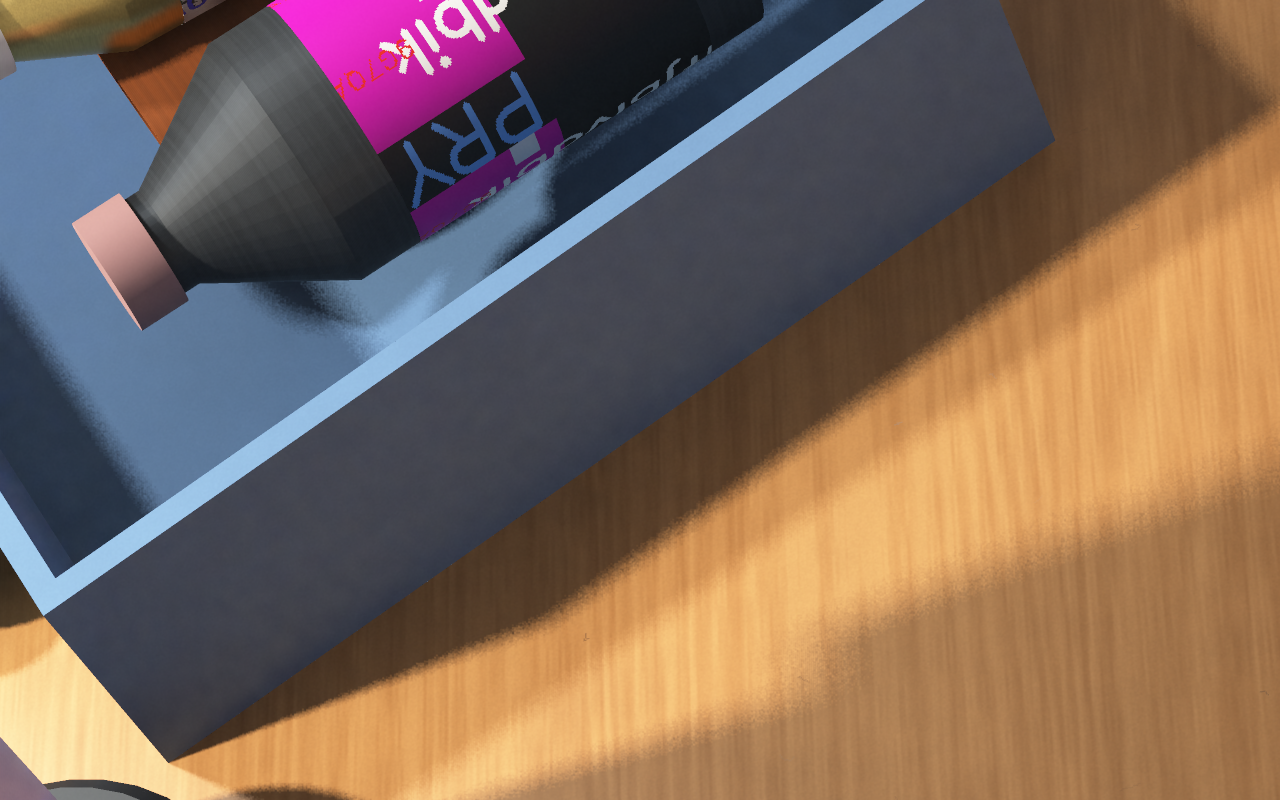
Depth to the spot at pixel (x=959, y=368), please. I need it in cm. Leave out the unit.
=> 110
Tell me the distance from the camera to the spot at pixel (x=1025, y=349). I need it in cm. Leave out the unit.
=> 110
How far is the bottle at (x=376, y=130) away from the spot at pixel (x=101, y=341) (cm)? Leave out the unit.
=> 14
